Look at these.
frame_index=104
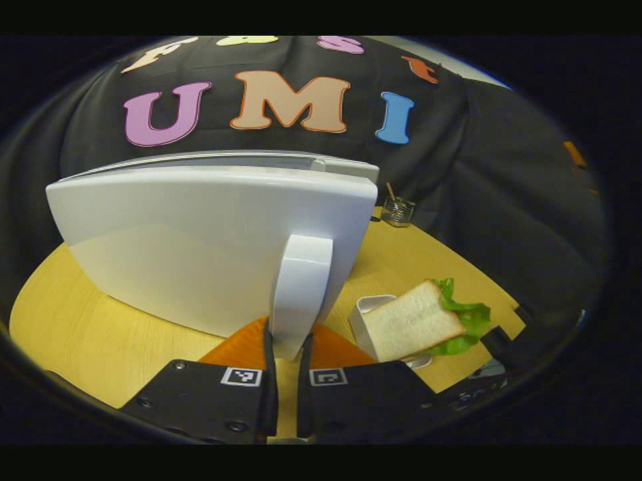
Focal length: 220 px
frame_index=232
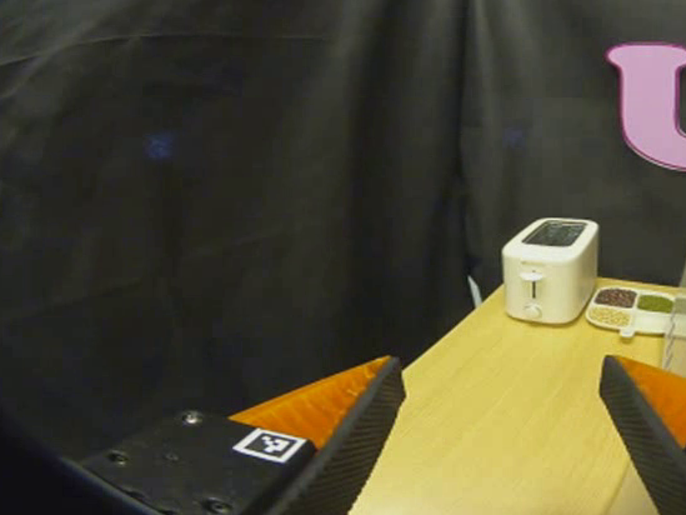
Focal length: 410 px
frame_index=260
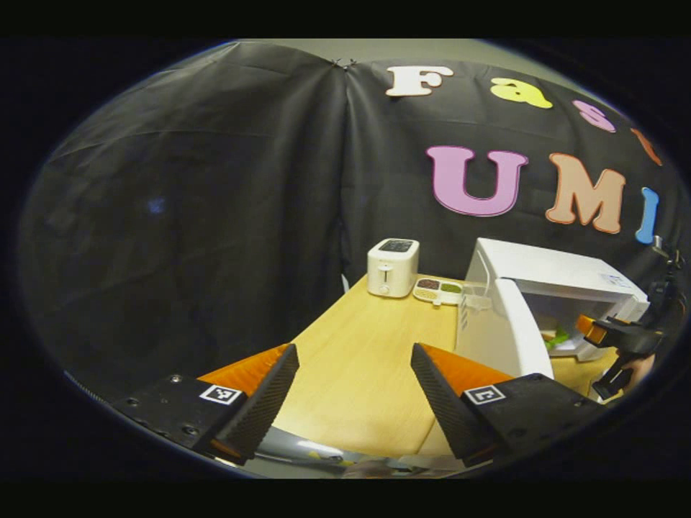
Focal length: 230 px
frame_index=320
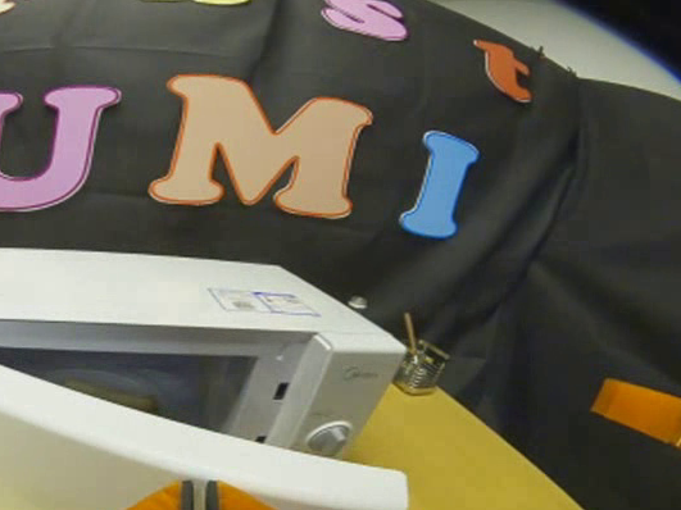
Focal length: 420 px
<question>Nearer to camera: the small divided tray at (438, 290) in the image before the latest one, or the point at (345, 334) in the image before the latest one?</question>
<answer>That would be the point at (345, 334) in the image before the latest one.</answer>
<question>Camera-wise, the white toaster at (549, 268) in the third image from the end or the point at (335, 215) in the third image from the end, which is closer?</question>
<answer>The white toaster at (549, 268) in the third image from the end is nearer the lens.</answer>
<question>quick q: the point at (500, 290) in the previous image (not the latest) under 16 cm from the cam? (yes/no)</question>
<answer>no</answer>
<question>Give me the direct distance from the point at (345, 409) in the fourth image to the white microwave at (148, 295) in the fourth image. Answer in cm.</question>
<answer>Just about 19.2 cm.</answer>
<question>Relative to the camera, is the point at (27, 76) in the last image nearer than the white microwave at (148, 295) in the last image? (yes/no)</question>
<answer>no</answer>
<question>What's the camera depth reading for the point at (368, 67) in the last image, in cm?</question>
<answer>I'd estimate 74.1 cm.</answer>
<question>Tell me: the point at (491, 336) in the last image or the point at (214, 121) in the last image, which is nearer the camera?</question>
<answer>The point at (214, 121) in the last image is the nearer one.</answer>
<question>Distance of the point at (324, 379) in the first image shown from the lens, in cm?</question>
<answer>That's 6.7 cm.</answer>
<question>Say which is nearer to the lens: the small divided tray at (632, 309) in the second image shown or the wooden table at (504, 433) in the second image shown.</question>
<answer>Going with the wooden table.</answer>
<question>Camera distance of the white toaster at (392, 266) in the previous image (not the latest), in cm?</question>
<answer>Around 59.4 cm.</answer>
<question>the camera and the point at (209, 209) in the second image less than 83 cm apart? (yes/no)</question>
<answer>yes</answer>
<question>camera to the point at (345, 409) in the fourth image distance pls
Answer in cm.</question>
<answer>Estimated at 31.3 cm.</answer>
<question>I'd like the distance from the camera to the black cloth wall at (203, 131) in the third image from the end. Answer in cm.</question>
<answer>I'd say 50.9 cm.</answer>
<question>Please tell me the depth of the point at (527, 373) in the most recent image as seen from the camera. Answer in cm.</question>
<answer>About 91.6 cm from the camera.</answer>
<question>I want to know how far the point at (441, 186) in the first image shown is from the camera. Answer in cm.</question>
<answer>I'd say 73.7 cm.</answer>
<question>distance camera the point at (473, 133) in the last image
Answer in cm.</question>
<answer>About 78.9 cm.</answer>
